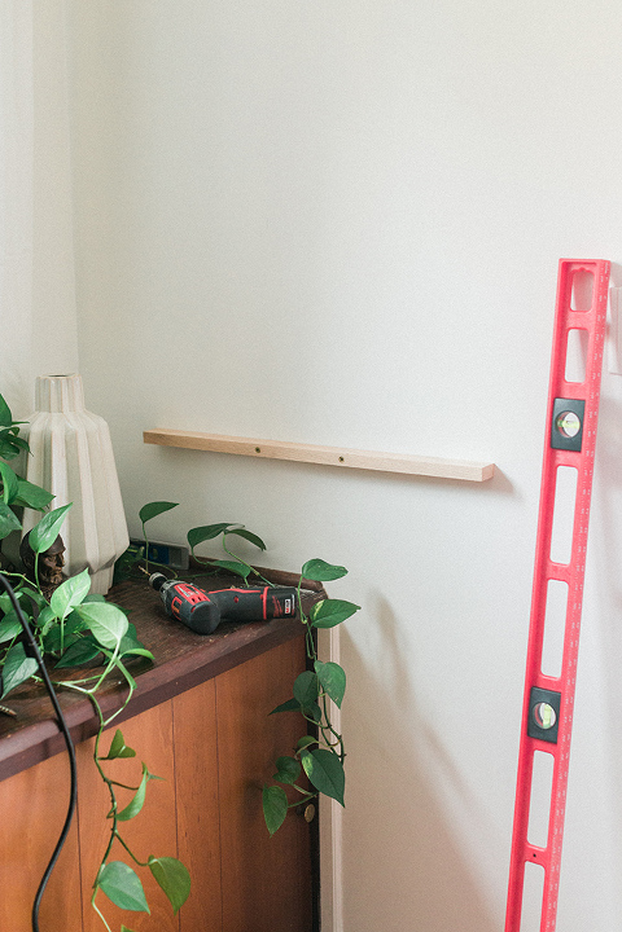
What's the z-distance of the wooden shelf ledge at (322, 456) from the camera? 1.76 meters.
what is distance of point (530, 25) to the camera 1.55 meters.
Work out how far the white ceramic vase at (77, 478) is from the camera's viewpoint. 1.68 meters.
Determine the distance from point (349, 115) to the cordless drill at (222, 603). 0.68 meters.
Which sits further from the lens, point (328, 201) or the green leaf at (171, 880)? Point (328, 201).
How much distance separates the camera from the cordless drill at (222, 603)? 1.66 meters.
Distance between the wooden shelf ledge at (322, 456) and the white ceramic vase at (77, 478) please 0.34 meters.
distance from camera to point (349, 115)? 1.69 meters.
